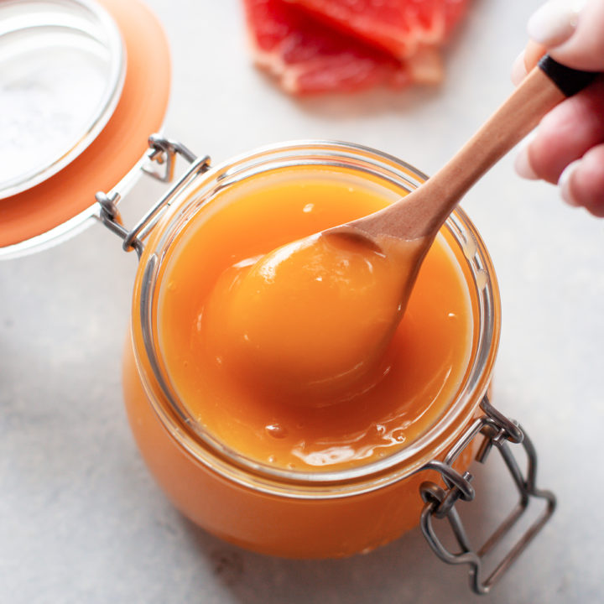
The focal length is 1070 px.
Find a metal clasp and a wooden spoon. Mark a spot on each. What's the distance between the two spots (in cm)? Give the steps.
Metal clasp: pixel (465, 492), depth ≈ 24.4 cm
Wooden spoon: pixel (361, 269), depth ≈ 24.9 cm
Difference across the image ≈ 5.6 cm
Depth difference = 24.9 - 24.4 = 0.5 cm
Straight-line distance = sqrt(difference across the image^2 + depth difference^2) = sqrt(5.6^2 + 0.5^2) = 5.6 cm
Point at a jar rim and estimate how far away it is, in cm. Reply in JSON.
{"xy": [299, 477], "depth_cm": 23.7}
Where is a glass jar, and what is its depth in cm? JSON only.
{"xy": [306, 493], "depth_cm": 23.8}
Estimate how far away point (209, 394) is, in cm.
25.1
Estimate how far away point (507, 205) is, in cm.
33.6
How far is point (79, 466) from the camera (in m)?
0.31
